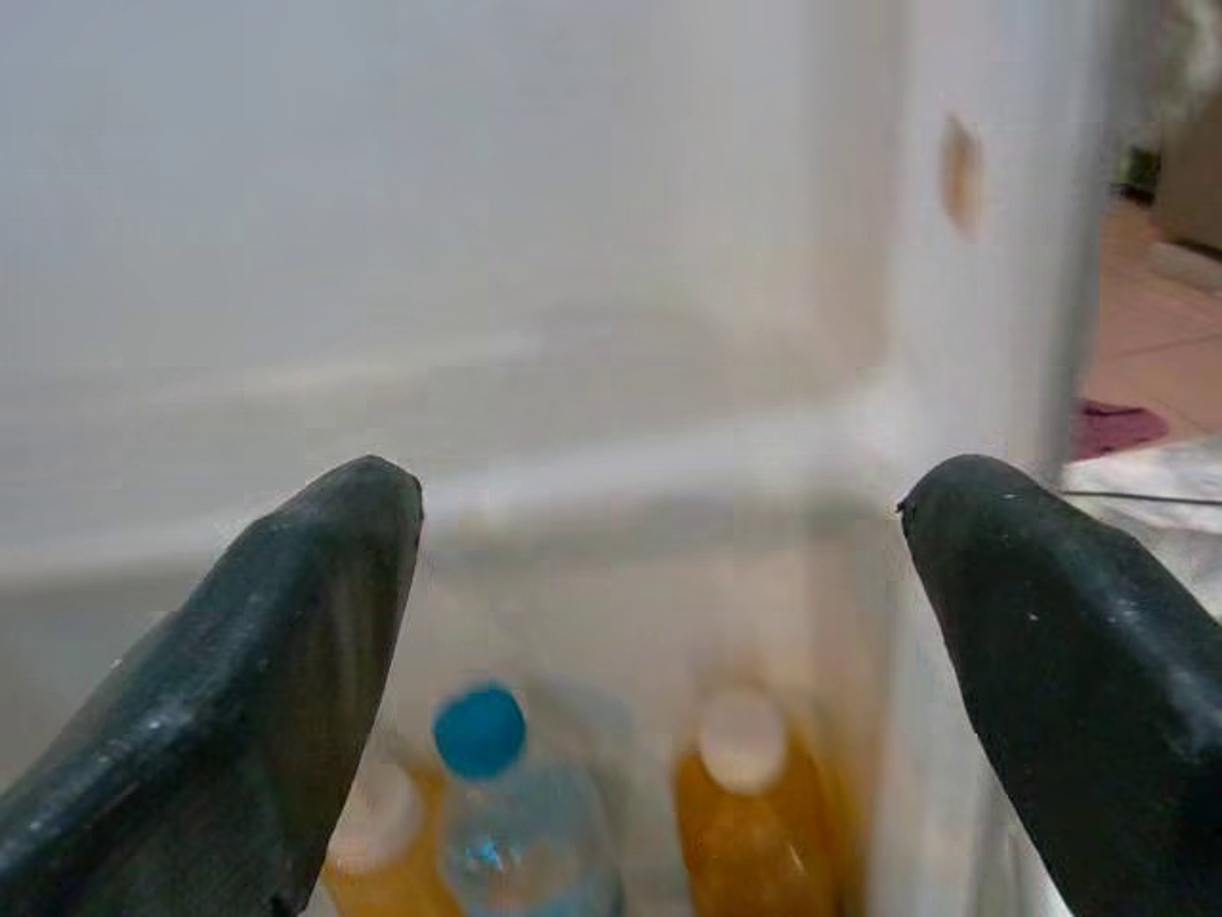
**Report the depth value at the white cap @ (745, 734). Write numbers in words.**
ten inches

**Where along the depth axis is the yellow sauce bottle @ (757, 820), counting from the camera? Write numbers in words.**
ten inches

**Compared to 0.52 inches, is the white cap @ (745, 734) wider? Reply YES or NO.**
YES

